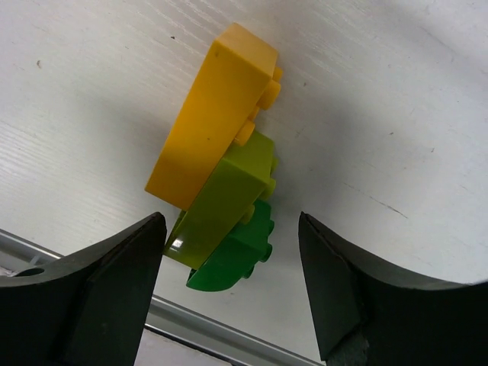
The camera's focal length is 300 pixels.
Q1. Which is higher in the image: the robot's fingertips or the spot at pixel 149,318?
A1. The robot's fingertips are higher in the image.

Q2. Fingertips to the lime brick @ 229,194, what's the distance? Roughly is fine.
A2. About 4 cm.

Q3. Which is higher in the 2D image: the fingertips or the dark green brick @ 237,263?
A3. The fingertips are higher in the 2D image.

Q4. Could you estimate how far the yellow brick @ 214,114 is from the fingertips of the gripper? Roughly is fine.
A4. Looks like 7 cm.

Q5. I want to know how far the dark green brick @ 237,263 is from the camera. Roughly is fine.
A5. It's about 13 cm away.

